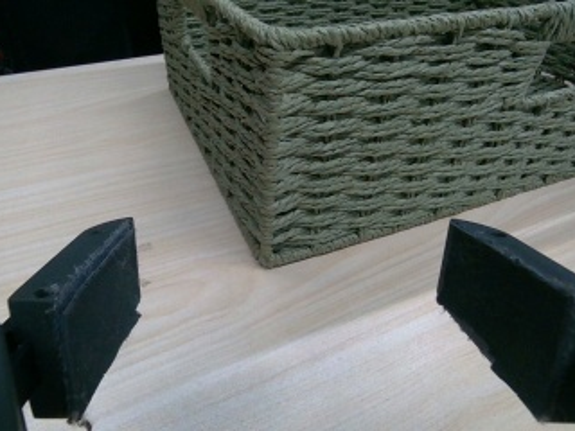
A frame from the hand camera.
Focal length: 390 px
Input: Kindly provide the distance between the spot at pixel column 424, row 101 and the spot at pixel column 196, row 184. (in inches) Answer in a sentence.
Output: distance from the spot at pixel column 424, row 101 to the spot at pixel column 196, row 184 is roughly 6.2 inches
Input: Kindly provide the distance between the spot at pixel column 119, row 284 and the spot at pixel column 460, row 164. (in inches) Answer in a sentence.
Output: distance from the spot at pixel column 119, row 284 to the spot at pixel column 460, row 164 is roughly 8.3 inches
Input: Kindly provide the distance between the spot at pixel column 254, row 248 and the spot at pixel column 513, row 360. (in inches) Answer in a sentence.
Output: distance from the spot at pixel column 254, row 248 to the spot at pixel column 513, row 360 is roughly 6.1 inches
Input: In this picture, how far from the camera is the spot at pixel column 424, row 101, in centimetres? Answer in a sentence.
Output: Relative to the camera, the spot at pixel column 424, row 101 sits at a depth of 19.7 centimetres.
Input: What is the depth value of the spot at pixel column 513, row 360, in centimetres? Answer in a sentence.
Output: The z-distance from the camera to the spot at pixel column 513, row 360 is 8.5 centimetres.
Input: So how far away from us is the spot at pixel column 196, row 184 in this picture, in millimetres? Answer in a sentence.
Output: The spot at pixel column 196, row 184 appears at a camera distance of 276 millimetres.
